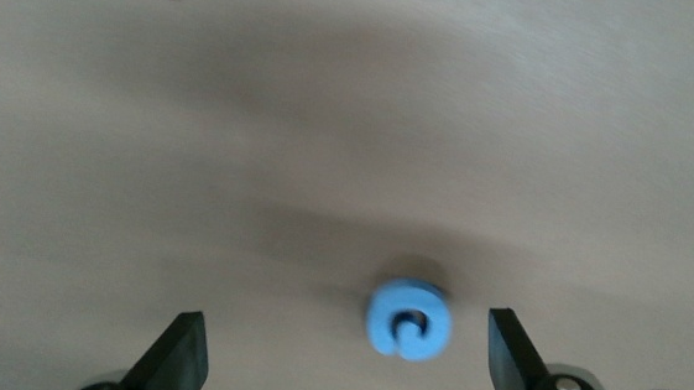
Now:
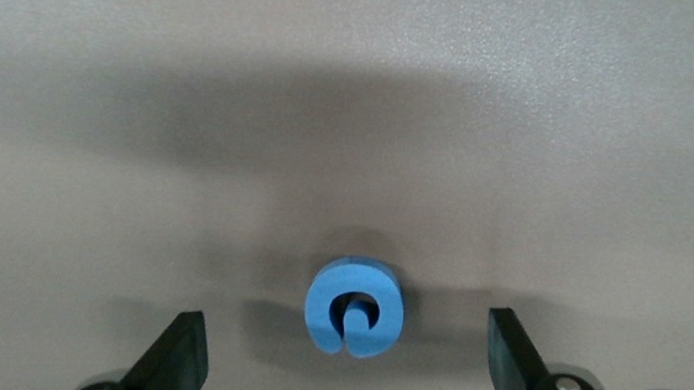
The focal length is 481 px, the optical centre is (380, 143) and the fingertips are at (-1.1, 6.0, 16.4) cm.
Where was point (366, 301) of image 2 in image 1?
[418, 316]
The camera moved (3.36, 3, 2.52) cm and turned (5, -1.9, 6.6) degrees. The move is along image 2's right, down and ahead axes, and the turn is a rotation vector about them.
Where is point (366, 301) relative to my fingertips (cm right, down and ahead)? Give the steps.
Match in image 1: (418, 316)
Lens distortion: small
With the camera's turn undone = (418, 316) rotated by (-5, 1.9, -6.6) degrees = (459, 359)
Shift in x = 459 - 366 = 93 px
Pixels from centre = 459 - 380 = 79 px
Depth = (focal length · move right - pixels from centre · move ahead) / shift = (481 · 3.36 - 79 · 2.52) / 93 = (1616.16 - 199.08) / 93 = 1417.08 / 93 = 15.2 cm
Right of the camera = (x - centre x) · depth / focal length = (366 - 380) · 15.2 / 481 = -0.4 cm
Down from the camera = (y - centre y) · depth / focal length = (301 - 143) · 15.2 / 481 = 5.0 cm
Offset = (right, down, depth) - fingertips = (-0.4, 5.0, 15.2) - (-1.1, 6.0, 16.4) = (0.7, -1.0, -1.2) cm
If I closed now, would that point be between the fingertips? maybe
